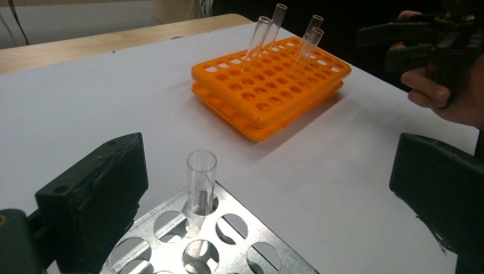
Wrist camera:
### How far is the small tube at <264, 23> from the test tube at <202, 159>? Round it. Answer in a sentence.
The vector from the small tube at <264, 23> to the test tube at <202, 159> has a length of 22 centimetres.

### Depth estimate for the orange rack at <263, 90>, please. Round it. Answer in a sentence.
The distance from the camera to the orange rack at <263, 90> is 31 centimetres.

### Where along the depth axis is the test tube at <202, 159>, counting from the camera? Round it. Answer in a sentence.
Measured from the camera, the test tube at <202, 159> is 12 centimetres away.

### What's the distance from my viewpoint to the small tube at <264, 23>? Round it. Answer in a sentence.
Looking through the camera, the small tube at <264, 23> is about 28 centimetres away.

